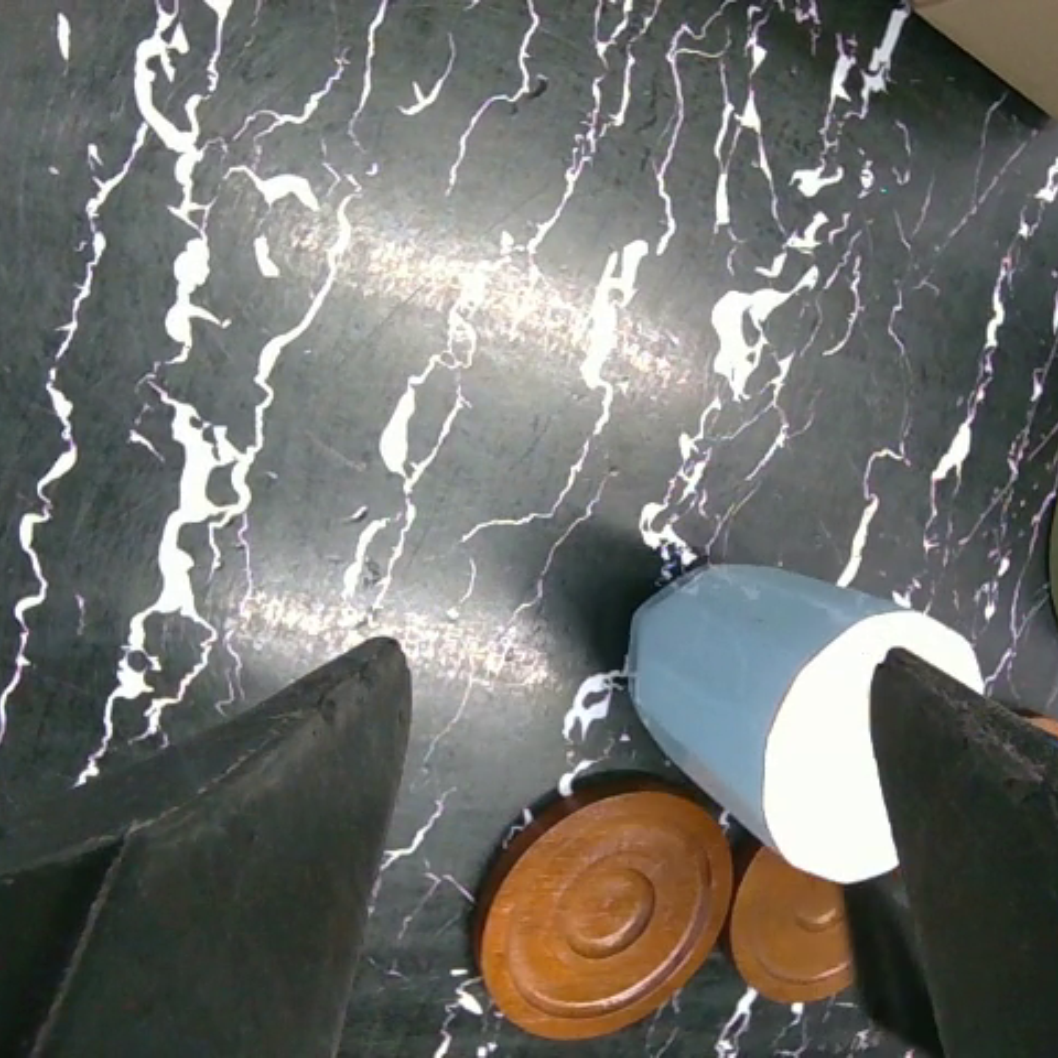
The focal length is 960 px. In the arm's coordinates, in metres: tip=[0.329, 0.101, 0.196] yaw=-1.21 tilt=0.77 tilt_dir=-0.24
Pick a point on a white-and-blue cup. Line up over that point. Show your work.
White-and-blue cup: at (761, 644)
Going straight down, the gripper lands at: (372, 463)
Gap right in the image ≈ 0.093 m
Gap up in the image ≈ -0.049 m
Image right, in the arm's axes = (cos(yaw), sin(yaw)) = (cos(-1.21), sin(-1.21)) = (0.353, -0.936)
Image up, in the arm's axes = (-sin(yaw), cos(yaw)) = (0.936, 0.353)
Move = gap right × image right + gap up × image up = 0.093 × (0.353, -0.936) + (-0.049) × (0.936, 0.353) = (-0.013, -0.104) m
New position = tip + move = (0.329, 0.101) + (-0.013, -0.104) = (0.316, -0.003) m
Length of the move = √((-0.013)² + (-0.104)²) = 0.105 m
Lined up to begin with (within 0.02 m)? 0.105 ≥ 0.02, so no
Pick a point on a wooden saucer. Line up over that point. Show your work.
Wooden saucer: at (607, 891)
Going straight down, the gripper lands at: (372, 463)
Gap right in the image ≈ 0.078 m
Gap up in the image ≈ -0.179 m
Image right, in the arm's axes = (cos(yaw), sin(yaw)) = (cos(-1.21), sin(-1.21)) = (0.353, -0.936)
Image up, in the arm's axes = (-sin(yaw), cos(yaw)) = (0.936, 0.353)
Move = gap right × image right + gap up × image up = 0.078 × (0.353, -0.936) + (-0.179) × (0.936, 0.353) = (-0.140, -0.136) m
New position = tip + move = (0.329, 0.101) + (-0.140, -0.136) = (0.189, -0.035) m
Length of the move = √((-0.140)² + (-0.136)²) = 0.195 m
Lined up to begin with (within 0.02 m)? 0.195 ≥ 0.02, so no
